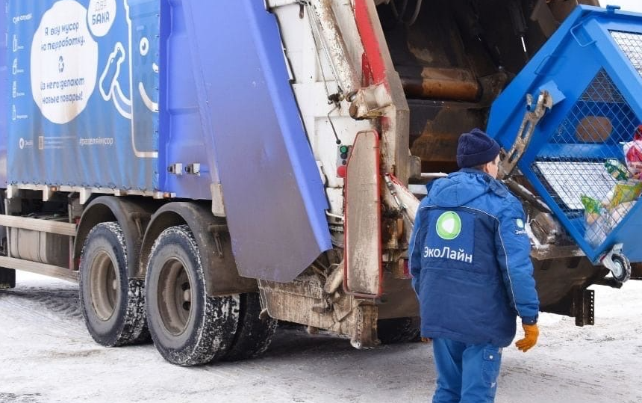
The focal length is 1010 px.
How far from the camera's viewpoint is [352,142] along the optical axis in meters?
5.70

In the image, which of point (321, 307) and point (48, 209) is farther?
point (48, 209)

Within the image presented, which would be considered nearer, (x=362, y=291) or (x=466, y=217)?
(x=466, y=217)

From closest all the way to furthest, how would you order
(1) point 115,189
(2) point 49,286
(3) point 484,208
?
(3) point 484,208, (1) point 115,189, (2) point 49,286

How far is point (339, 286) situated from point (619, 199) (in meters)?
1.64

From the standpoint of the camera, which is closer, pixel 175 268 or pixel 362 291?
pixel 362 291

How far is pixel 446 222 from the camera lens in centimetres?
452

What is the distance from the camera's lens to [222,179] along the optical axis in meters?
6.58

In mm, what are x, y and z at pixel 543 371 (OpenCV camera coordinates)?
(1536, 1173, 6891)

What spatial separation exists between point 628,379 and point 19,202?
6310 mm

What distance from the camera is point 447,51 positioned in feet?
23.8

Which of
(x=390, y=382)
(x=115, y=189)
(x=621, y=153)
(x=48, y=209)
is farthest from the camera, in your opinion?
(x=48, y=209)

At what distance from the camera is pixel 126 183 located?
305 inches

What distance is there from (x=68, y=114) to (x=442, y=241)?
5.02 m

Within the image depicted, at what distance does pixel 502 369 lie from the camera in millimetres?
6941

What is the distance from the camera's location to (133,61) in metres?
7.64

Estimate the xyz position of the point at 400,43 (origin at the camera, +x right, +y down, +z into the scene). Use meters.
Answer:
(0.55, -1.09, 7.00)

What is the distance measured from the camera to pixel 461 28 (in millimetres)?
7447

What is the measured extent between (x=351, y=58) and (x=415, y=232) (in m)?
1.42

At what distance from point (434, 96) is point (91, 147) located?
3012 millimetres

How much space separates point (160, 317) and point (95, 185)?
1.45 m

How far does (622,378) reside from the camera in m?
6.71

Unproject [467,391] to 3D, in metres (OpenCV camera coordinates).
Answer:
(0.65, 0.84, 4.45)
